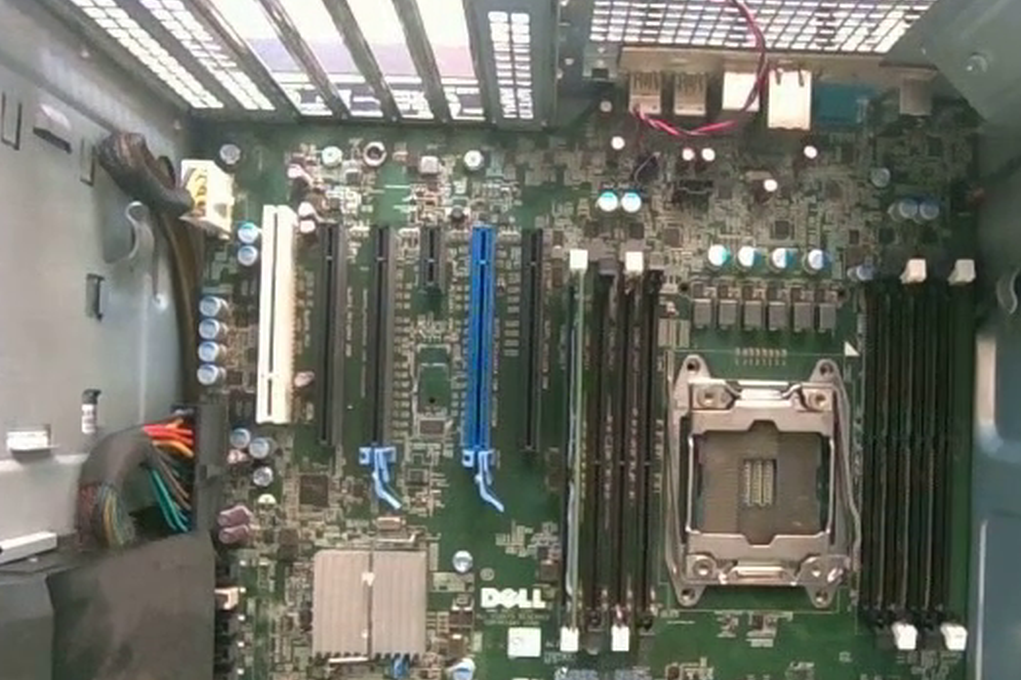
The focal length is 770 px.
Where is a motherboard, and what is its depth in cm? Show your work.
Position in the image: (524, 509)
Opposite edges: (231, 446), (967, 446)
Apparent span = 967 - 231 = 736 px
True span ≈ 30.7 cm
Distance = focal length * true span / apparent span = 770 * 30.7 / 736 = 32.1 cm
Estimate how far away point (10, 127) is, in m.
0.21
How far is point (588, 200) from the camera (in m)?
0.32
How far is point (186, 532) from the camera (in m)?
0.28
